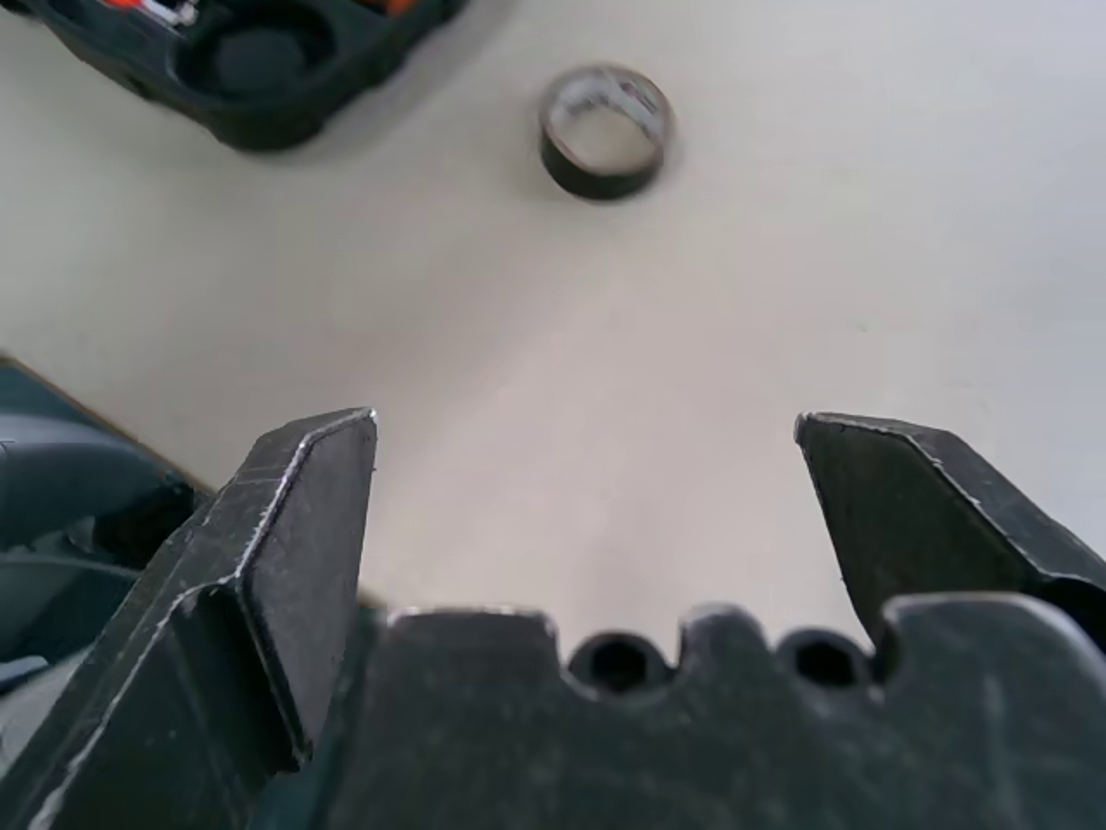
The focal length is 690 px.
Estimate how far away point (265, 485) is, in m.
0.069
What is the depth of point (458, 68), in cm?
26.5
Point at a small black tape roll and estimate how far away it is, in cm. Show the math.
Location: (619, 90)
Opposite edges: (541, 132), (671, 132)
Size in pixels = 671 − 541 = 130 px
Real size ≈ 4.8 cm
Depth = focal length × real size / size in pixels = 690 × 4.8 / 130 = 25.5 cm
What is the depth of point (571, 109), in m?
0.249
